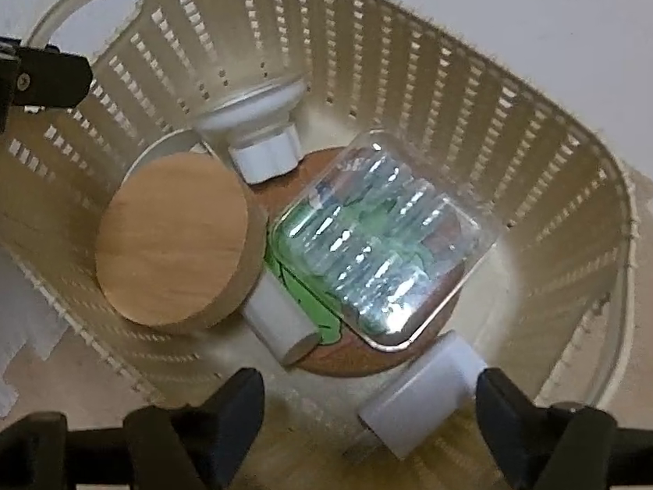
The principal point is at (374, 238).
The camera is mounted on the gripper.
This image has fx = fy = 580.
- Estimate where the round wooden lid is relative to the camera in 3D, returning x, y, z in millimetres with axes x right, y down, z forward.
= (-70, 2, 197)
- Hey, could you tell me where the white suction cup sits relative to the gripper camera? Give me x, y, z in millimetres, with the axes defined as x right, y down, z forward.
= (-47, -43, 227)
